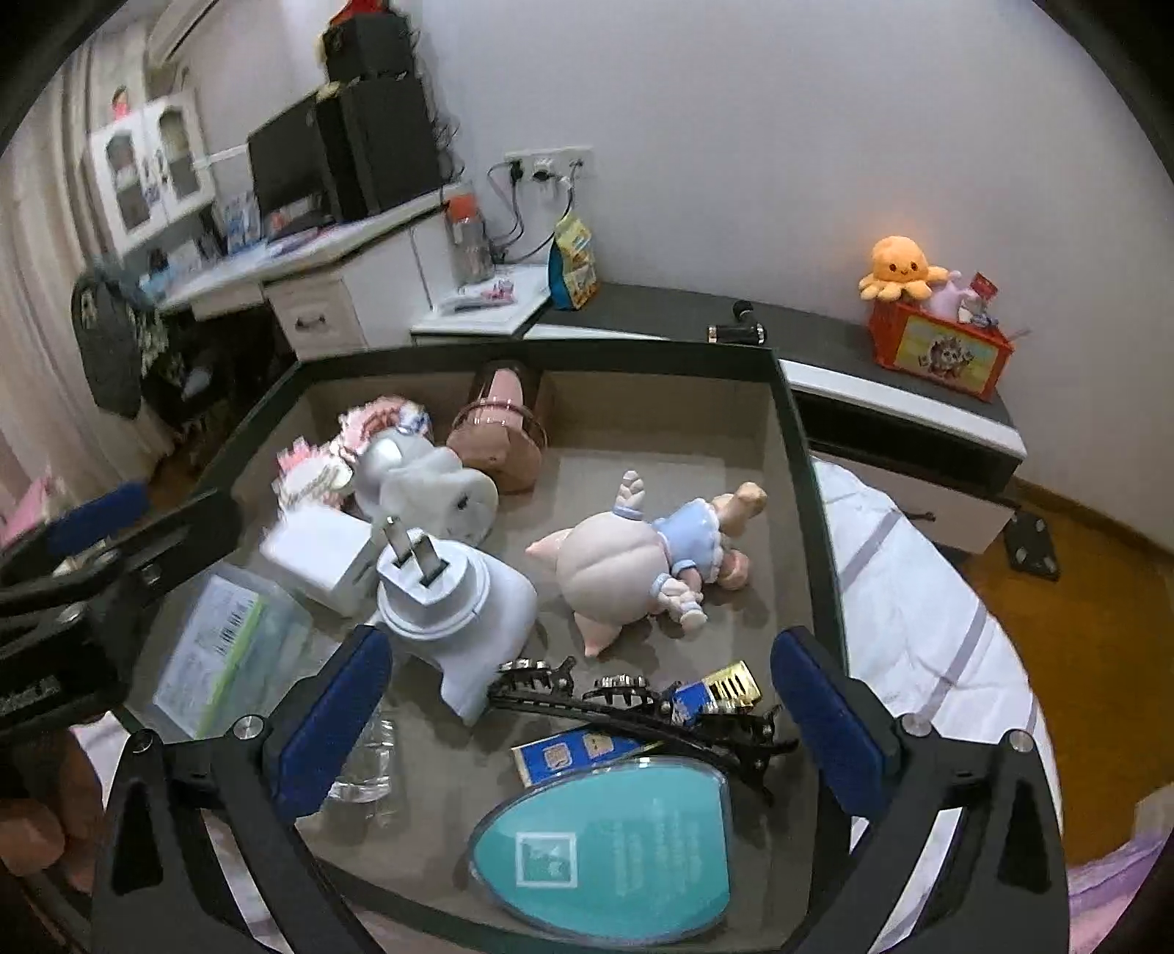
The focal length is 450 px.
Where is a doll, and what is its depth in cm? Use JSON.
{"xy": [621, 568], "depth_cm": 14.2}
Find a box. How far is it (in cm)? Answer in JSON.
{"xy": [947, 352], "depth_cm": 69.7}
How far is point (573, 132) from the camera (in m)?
0.843
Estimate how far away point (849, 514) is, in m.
0.191
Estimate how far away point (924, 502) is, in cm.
79.4
